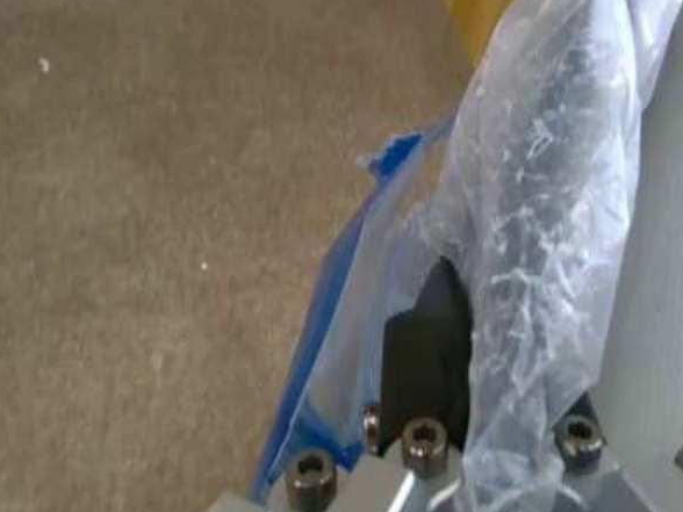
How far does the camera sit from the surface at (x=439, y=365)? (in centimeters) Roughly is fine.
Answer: About 11 cm.
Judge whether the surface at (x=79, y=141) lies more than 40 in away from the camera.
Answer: no
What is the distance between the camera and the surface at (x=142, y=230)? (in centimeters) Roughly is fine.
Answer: The surface at (x=142, y=230) sits about 52 cm away.
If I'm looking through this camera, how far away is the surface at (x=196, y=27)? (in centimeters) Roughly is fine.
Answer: About 67 cm from the camera.
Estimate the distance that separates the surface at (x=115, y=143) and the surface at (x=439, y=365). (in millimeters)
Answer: I'd say 513 mm.
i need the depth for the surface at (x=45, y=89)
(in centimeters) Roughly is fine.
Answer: 59 cm.
